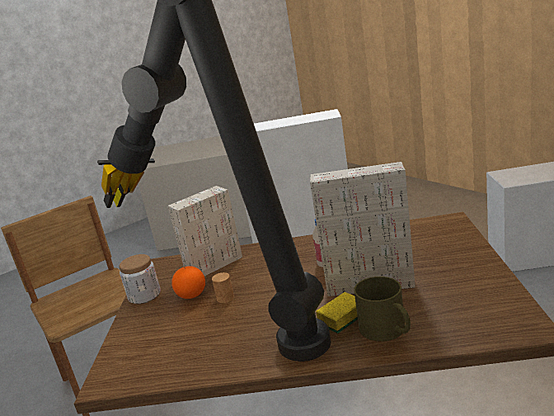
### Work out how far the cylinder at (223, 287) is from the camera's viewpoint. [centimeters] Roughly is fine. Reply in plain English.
In this image, the depth of the cylinder at (223, 287) is roughly 129 cm.

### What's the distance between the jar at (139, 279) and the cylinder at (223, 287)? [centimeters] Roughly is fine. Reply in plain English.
The jar at (139, 279) and the cylinder at (223, 287) sit about 22 cm from each other.

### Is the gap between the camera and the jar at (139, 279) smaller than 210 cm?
yes

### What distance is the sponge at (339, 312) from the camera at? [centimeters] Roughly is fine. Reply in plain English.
The camera is separated from the sponge at (339, 312) by 113 cm.

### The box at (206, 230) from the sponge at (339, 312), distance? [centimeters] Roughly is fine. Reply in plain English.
The sponge at (339, 312) lies at a distance from the box at (206, 230) of about 45 cm.

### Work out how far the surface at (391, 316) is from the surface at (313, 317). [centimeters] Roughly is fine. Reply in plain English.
Between the surface at (391, 316) and the surface at (313, 317), the distance is 15 cm.

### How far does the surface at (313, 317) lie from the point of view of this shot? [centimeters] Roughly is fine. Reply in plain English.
The camera's distance to the surface at (313, 317) comes out to 106 cm.

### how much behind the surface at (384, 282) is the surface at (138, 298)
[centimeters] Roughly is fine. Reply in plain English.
The distance from the camera to the surface at (138, 298) exceeds that to the surface at (384, 282) by 23 cm.

